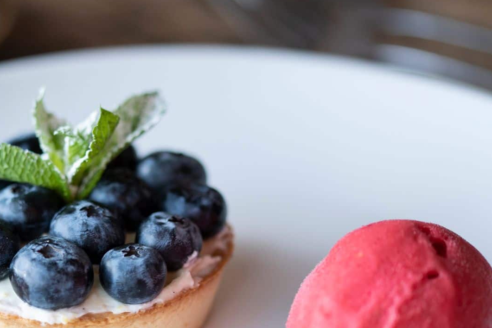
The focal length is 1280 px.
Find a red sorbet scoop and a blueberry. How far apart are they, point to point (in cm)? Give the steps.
Red sorbet scoop: at (396, 326), depth ≈ 26.5 cm
Blueberry: at (51, 273), depth ≈ 28.0 cm
Offset in the image plane ≈ 7.3 cm
Depth offset = 28.0 − 26.5 = 1.5 cm
Total distance = √(offset in the image plane² + depth offset²) = √(7.3² + 1.5²) = 7.5 cm
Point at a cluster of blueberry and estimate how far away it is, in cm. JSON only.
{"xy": [81, 230], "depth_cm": 29.0}
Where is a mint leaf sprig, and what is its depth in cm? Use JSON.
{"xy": [61, 147], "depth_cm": 31.0}
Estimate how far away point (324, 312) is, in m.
0.274
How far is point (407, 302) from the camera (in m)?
0.266
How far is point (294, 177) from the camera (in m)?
0.369
